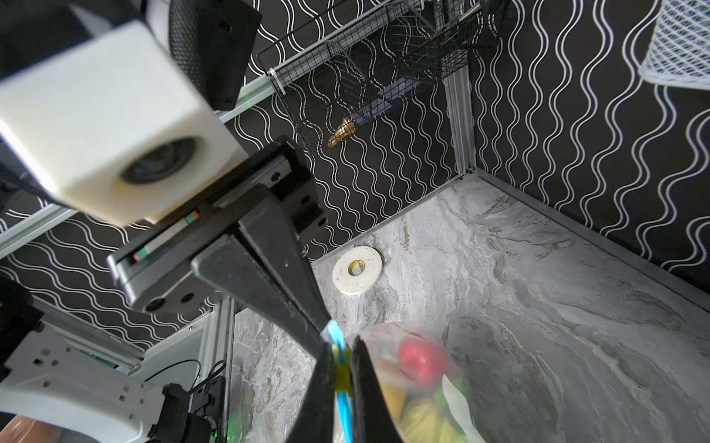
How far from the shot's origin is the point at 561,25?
13.90 inches

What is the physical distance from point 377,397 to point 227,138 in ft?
0.254

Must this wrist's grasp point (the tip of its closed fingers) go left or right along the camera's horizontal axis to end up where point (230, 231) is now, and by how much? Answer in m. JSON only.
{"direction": "left", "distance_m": 0.049}

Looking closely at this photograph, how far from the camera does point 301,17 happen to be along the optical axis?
16.79 inches

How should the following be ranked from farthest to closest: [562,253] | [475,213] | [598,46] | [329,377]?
[475,213]
[562,253]
[598,46]
[329,377]

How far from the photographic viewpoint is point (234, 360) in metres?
0.544

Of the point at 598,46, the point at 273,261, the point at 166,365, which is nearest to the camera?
the point at 273,261

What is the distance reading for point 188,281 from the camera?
115 mm

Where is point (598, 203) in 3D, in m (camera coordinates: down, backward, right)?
(-0.018, -0.421, 0.436)

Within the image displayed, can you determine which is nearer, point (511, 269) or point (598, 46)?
point (598, 46)

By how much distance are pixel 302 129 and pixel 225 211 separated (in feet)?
1.468

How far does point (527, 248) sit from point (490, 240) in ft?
0.196

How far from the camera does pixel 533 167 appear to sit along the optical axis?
0.510 metres

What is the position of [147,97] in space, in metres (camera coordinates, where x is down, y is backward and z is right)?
(-0.021, -0.048, -0.038)

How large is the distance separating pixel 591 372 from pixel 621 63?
37.0cm

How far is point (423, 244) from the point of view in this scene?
1.807ft

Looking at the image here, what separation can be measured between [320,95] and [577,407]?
590mm

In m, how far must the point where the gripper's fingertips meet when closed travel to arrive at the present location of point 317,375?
0.021

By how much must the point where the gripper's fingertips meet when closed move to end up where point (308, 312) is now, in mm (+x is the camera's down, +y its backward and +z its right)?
(-12, -11, -13)

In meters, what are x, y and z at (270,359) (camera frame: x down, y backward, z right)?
(0.279, -0.512, -0.149)

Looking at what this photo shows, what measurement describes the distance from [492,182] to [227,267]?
2.186ft

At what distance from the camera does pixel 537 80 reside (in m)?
0.421

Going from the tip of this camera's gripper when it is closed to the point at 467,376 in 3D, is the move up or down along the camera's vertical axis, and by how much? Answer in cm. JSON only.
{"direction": "down", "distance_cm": 17.1}

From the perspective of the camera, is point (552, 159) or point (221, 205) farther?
point (552, 159)

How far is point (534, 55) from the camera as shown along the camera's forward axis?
40.5cm

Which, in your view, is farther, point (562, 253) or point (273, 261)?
point (562, 253)

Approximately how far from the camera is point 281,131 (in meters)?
0.515
